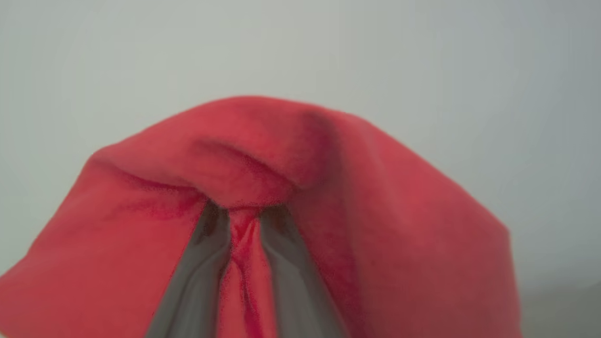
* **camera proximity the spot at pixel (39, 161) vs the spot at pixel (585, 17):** the spot at pixel (39, 161)
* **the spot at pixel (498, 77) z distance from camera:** 49 centimeters
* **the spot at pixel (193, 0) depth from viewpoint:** 36 centimeters
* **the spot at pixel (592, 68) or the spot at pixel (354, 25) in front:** the spot at pixel (354, 25)
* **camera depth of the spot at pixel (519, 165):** 54 centimeters
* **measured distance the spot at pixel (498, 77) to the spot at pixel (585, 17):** 16 centimeters
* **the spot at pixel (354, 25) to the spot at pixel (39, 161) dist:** 44 centimeters
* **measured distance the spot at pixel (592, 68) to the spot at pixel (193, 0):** 59 centimeters
